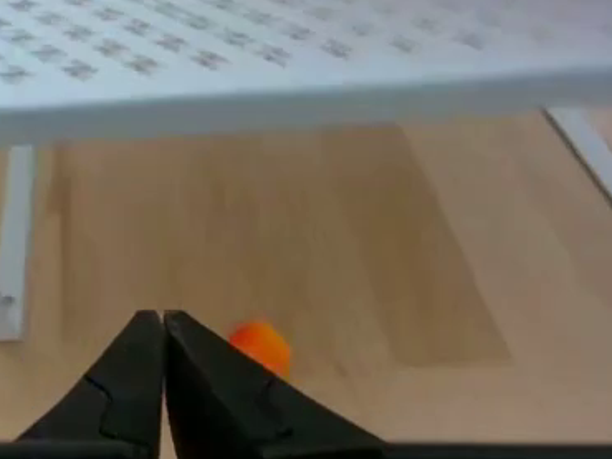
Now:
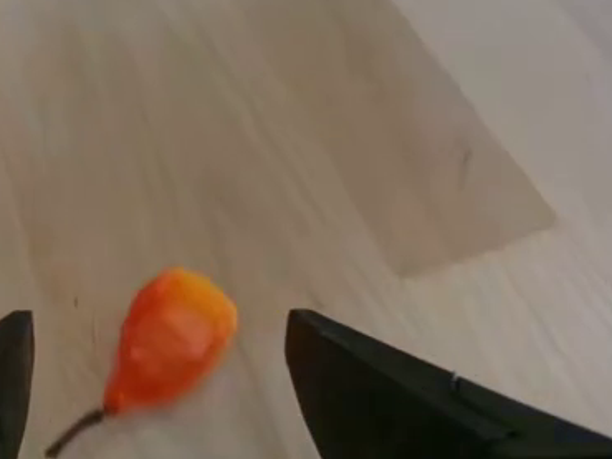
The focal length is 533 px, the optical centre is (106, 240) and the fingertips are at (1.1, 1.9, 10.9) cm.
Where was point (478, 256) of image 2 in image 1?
[453, 364]
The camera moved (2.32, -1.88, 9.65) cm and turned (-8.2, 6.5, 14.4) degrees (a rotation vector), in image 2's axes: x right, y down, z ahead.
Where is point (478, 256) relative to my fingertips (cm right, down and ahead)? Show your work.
In image 1: (453, 364)
Lens distortion: small
Corrected for the turn = (453, 364) rotated by (8.2, -6.5, -14.4) degrees = (379, 206)
Parallax in x = 379 - 478 = -99 px
Pixels from centre = 379 - 106 = 273 px
Depth = (focal length * move right - pixels from centre * move ahead) / parallax = (533 * 2.32 - 273 * 9.65) / (-99) = (1236.56 - 2634.45) / (-99) = -1397.89 / (-99) = 14.1 cm
Right of the camera = (x - centre x) * depth / focal length = (478 - 106) * 14.1 / 533 = 9.8 cm
Down from the camera = (y - centre y) * depth / focal length = (256 - 240) * 14.1 / 533 = 0.4 cm
Offset = (right, down, depth) - fingertips = (9.8, 0.4, 14.1) - (1.1, 1.9, 10.9) = (8.7, -1.5, 3.2) cm
Is that point where the fingertips would close? no
